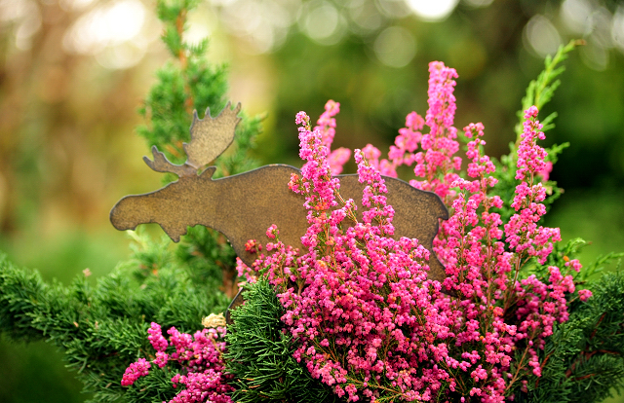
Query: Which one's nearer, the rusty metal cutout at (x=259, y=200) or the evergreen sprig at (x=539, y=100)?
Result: That's the rusty metal cutout.
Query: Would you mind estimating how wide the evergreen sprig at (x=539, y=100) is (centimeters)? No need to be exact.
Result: Somewhere near 4 cm.
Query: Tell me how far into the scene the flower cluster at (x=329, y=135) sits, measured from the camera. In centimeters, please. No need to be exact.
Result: It's 34 cm away.
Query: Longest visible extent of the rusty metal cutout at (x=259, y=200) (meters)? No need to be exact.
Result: 0.19 m.
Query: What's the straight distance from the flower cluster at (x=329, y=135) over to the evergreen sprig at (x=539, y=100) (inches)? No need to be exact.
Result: roughly 6 in
